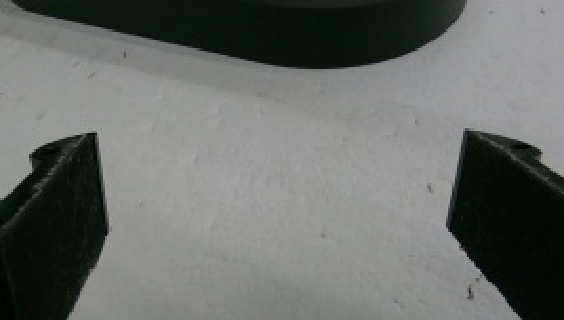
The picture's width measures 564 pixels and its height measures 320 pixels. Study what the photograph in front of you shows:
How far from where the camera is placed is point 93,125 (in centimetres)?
19.0

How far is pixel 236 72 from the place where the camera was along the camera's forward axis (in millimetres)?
210

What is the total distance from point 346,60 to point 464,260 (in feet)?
0.33

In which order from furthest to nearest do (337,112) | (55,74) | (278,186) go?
(55,74) → (337,112) → (278,186)

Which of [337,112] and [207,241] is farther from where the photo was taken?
[337,112]

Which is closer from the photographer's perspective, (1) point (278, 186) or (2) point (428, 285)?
(2) point (428, 285)

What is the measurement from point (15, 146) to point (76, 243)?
122 mm

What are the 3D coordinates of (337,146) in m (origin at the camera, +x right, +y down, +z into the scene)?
(0.021, -0.005, 0.177)

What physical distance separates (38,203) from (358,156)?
0.12 m

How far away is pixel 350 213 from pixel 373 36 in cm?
8.3

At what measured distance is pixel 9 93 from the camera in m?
0.21

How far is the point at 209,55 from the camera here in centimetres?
22.0

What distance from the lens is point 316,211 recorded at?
157mm

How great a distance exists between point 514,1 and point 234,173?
16.9 centimetres

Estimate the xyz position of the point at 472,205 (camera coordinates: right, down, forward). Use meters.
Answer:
(0.041, 0.010, 0.101)

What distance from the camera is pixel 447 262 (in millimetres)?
143

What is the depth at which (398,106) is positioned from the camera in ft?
0.62

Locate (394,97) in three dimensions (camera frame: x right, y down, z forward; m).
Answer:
(0.046, -0.025, 0.194)

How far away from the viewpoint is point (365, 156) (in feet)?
0.57

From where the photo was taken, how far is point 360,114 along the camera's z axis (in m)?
0.19

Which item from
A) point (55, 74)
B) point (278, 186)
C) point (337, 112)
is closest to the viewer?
point (278, 186)

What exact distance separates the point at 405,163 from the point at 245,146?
6.0cm
